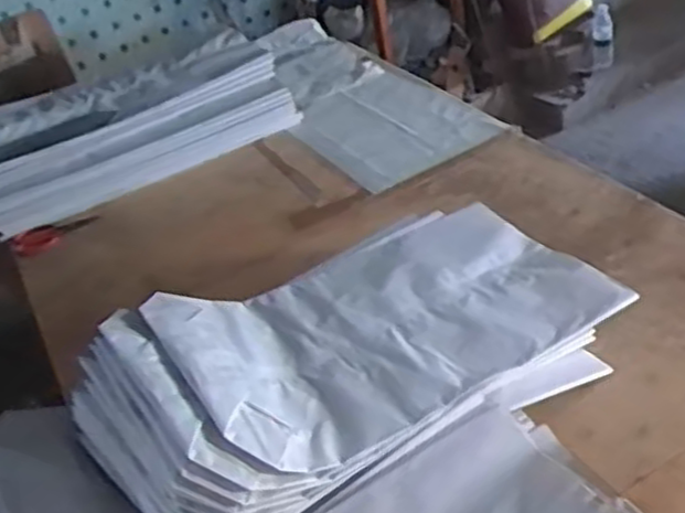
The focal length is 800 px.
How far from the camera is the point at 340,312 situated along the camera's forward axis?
1.206m

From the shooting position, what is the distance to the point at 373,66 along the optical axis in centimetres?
207.9

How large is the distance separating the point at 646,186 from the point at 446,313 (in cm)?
185.2

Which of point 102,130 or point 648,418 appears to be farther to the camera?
point 102,130

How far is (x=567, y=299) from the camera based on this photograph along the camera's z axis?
44.62 inches

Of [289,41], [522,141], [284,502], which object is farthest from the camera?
[289,41]

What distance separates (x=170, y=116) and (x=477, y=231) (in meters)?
0.938

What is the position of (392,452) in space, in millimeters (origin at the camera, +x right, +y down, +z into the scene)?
(61, 241, 984)

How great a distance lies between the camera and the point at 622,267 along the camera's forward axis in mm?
1318

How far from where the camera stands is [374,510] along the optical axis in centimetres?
94.7

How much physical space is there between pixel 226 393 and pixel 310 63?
4.661 ft

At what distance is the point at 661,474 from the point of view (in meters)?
0.988

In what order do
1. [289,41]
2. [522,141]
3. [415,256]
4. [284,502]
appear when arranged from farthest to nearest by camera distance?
[289,41]
[522,141]
[415,256]
[284,502]

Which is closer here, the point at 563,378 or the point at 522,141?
the point at 563,378

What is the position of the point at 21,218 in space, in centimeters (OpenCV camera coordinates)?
(-74.4, -8.7, 187.3)

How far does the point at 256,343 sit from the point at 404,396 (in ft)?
0.797

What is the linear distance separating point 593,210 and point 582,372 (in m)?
0.433

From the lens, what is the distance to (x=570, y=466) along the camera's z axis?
38.12 inches

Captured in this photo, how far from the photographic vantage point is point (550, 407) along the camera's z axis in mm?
1074

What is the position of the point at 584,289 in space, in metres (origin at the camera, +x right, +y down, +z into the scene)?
(0.345, 0.047, 1.143)

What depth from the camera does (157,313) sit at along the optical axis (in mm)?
1076

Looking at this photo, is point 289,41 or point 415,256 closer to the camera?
point 415,256

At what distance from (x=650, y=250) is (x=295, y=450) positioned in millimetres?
728
